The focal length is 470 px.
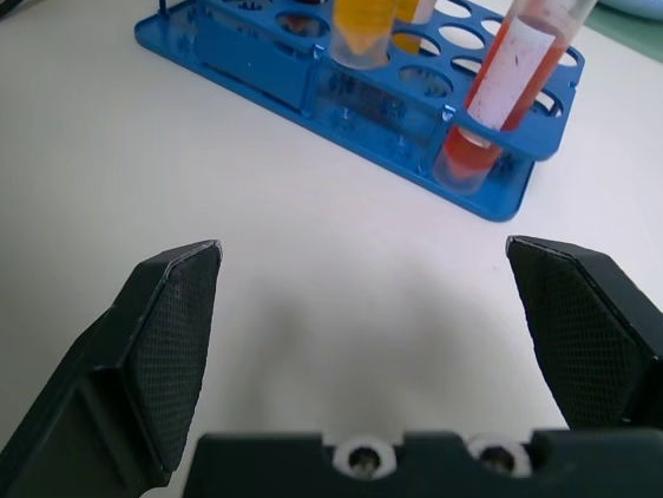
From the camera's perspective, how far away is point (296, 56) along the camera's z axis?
234mm

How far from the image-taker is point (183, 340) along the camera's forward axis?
0.080 meters

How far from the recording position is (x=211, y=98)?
0.830 ft

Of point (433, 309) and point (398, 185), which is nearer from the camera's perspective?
point (433, 309)

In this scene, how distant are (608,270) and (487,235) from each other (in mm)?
158

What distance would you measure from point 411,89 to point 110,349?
200 mm

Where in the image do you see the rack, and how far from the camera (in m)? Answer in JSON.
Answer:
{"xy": [307, 80], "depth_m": 0.237}

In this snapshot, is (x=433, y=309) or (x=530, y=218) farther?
(x=530, y=218)

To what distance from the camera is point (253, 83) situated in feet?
0.829

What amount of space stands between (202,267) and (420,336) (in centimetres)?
11.1

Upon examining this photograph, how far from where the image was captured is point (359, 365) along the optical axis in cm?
16.9

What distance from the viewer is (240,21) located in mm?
233

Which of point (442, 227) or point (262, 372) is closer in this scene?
point (262, 372)

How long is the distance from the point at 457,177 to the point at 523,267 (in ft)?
0.481

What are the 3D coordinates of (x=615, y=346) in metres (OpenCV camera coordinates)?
(0.041, 0.014, 0.067)

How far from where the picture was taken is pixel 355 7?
208mm

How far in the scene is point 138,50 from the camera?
0.264 m

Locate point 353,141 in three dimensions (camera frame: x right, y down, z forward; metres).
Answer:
(0.012, -0.057, 0.246)
